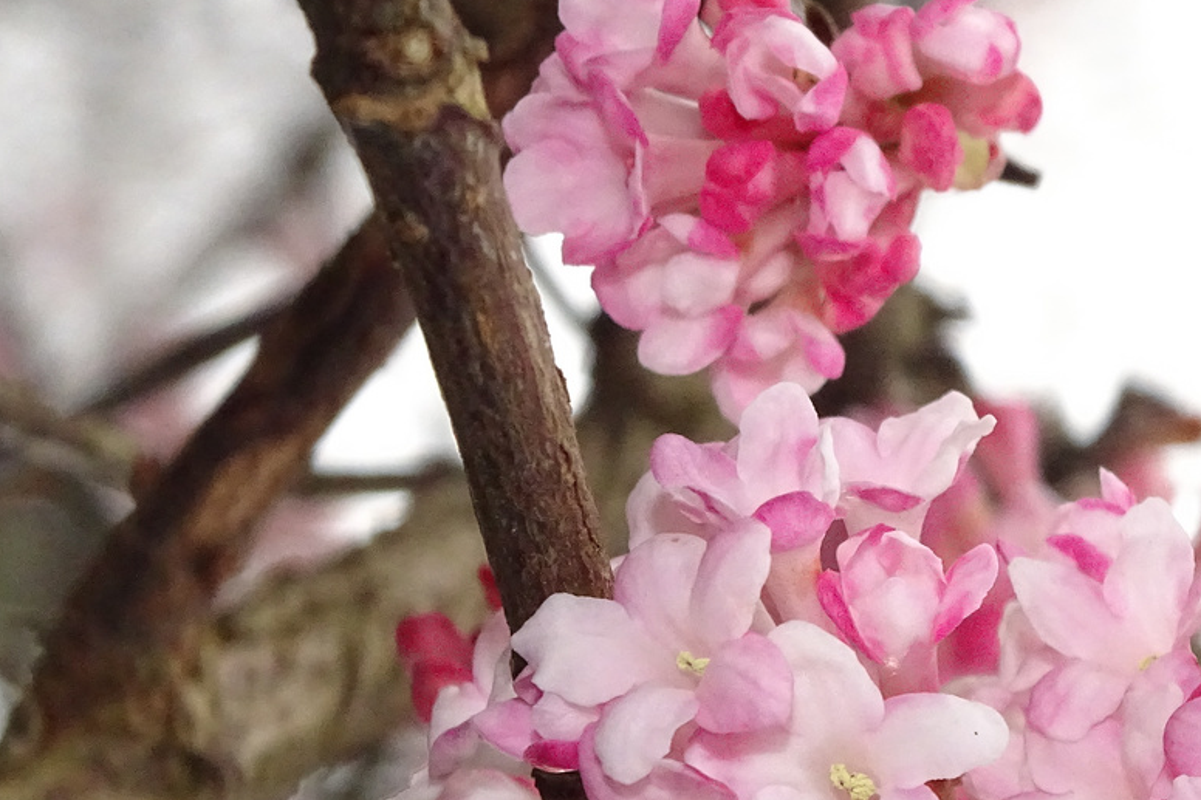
Say the depth of the blossom cluster seen at (1036,758).
1: 13 centimeters 2: 23 centimeters
1: 13 centimeters
What is the distance between the camera and the pink flower seen at (851,769)?
1: 25 centimeters 2: 12 centimeters
2: 12 centimeters
